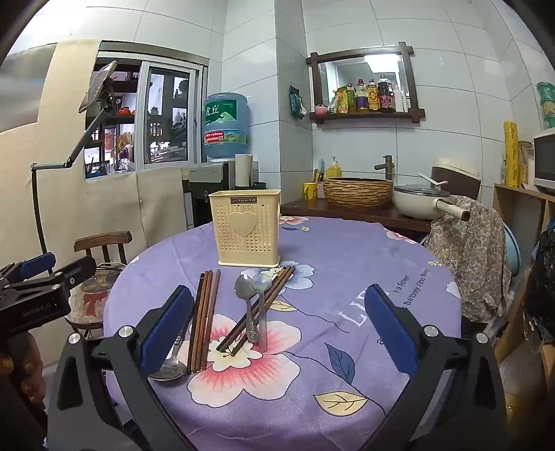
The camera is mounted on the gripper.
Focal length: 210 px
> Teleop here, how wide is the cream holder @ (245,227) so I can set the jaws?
Probably around 13.3 cm.
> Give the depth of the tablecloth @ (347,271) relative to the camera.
It's about 40.2 cm away.
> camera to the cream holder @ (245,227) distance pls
Maybe 42.2 cm.
